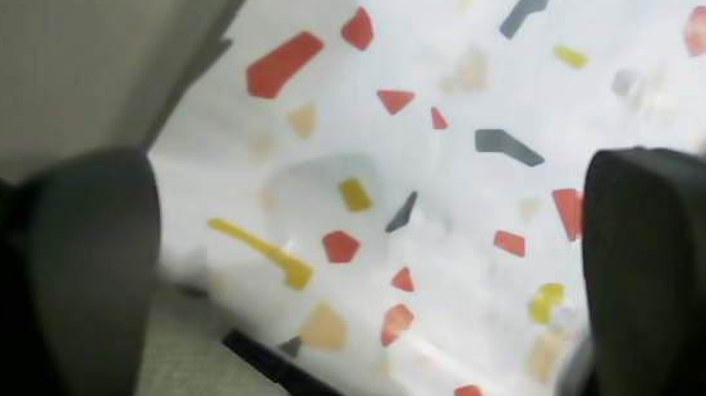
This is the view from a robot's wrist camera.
Q1. At what distance from the camera does the point at (406, 236) appear (inches)? Just the number.
A1. 7.3

Q2. Range to the point at (76, 105) (inches)? Just the number.
A2. 7.3

Q3. In this picture, how far from the camera is the point at (178, 340) (inches)? Just the number.
A3. 37.9

Q4. Looking at this photo, what's the depth of the point at (473, 155) (inches)? Just the number.
A4. 7.3

Q5. So how far away from us is the point at (481, 111) in this picture (inches)? Just the number.
A5. 7.3

Q6. Estimate the real-world distance between the point at (481, 111) and the point at (76, 105). Answer in inches. Just the number.
A6. 4.2

